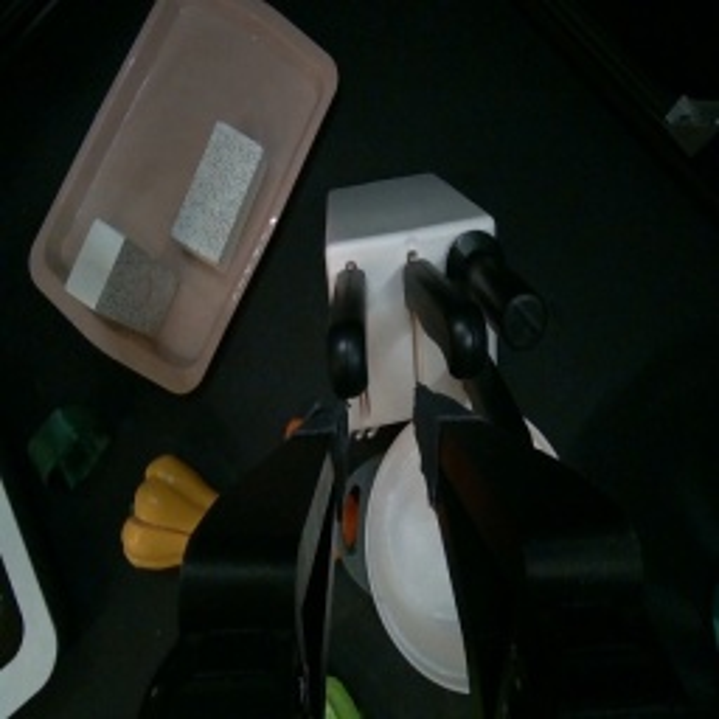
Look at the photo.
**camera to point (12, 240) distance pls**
Around 36.1 cm

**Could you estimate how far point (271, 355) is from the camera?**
Around 34.5 cm

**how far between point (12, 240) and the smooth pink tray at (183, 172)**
Around 15.0 cm

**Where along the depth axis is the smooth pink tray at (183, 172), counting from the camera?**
Around 35.7 cm

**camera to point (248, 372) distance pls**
Around 34.3 cm

